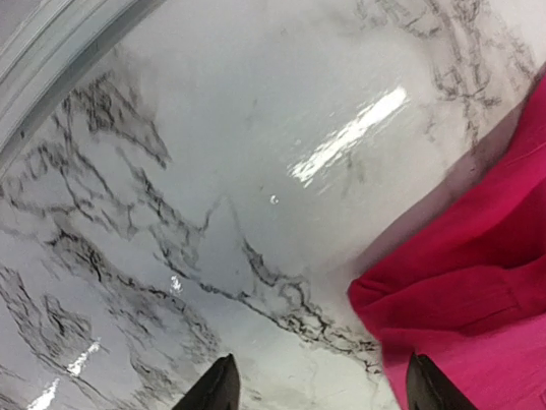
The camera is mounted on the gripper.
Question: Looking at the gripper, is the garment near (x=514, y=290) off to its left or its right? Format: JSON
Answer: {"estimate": "right"}

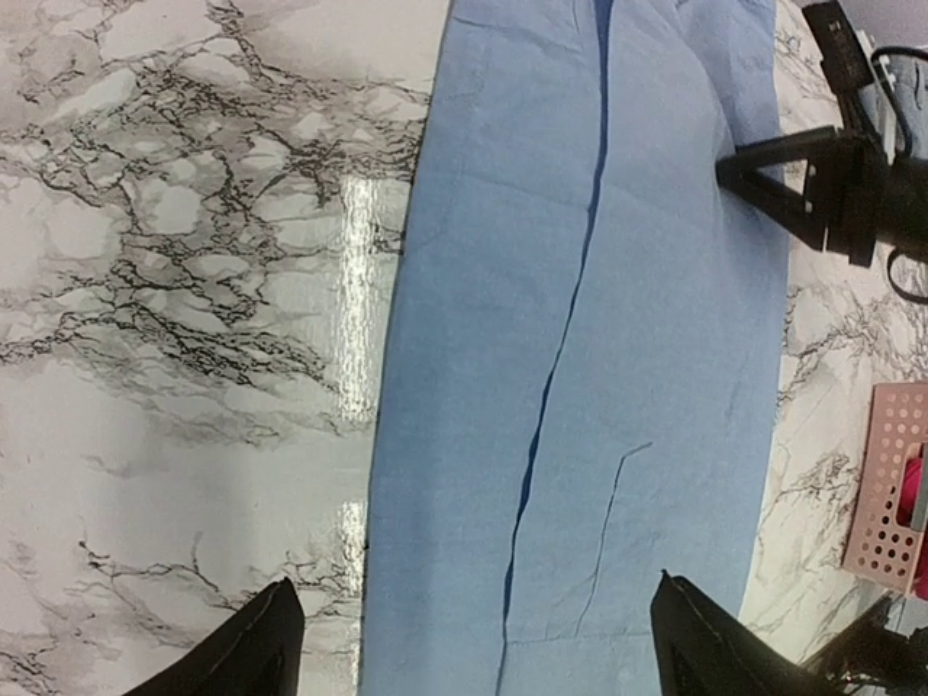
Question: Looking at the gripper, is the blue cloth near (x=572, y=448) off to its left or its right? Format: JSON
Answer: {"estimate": "right"}

